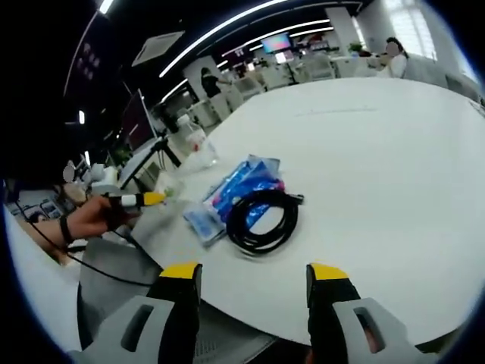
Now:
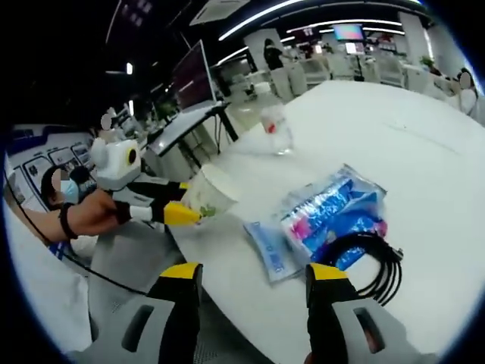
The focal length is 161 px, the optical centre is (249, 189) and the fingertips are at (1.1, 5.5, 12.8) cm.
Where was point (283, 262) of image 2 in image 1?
[210, 230]
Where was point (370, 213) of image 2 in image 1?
[267, 178]
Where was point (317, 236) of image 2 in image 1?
[223, 201]
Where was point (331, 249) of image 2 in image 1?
[238, 208]
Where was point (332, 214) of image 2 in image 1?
[234, 186]
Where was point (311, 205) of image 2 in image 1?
[222, 186]
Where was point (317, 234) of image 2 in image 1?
[223, 200]
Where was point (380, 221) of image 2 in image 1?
[276, 181]
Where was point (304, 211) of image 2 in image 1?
[217, 191]
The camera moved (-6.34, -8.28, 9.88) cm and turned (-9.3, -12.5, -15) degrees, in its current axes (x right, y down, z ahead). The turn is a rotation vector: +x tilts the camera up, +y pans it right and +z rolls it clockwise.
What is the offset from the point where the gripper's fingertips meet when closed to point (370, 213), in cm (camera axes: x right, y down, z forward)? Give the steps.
Match in image 1: (267, 178)
Lens distortion: too large to triangulate
Depth by eye ≈ 17.2 cm
Right of the camera ≈ 16.4 cm
Down from the camera ≈ 3.3 cm
Offset = (right, down, depth) - fingertips = (16.4, 3.3, 17.2) - (1.1, 5.5, 12.8) = (15.3, -2.2, 4.4) cm
Would the fingertips close on that exact spot? no
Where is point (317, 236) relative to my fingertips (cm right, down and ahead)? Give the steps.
Match in image 1: (223, 201)
Lens distortion: too large to triangulate
Depth by eye ≈ 17.1 cm
Right of the camera ≈ 8.0 cm
Down from the camera ≈ 5.6 cm
Offset = (right, down, depth) - fingertips = (8.0, 5.6, 17.1) - (1.1, 5.5, 12.8) = (6.9, 0.1, 4.3) cm
Would the fingertips close on that exact spot? no
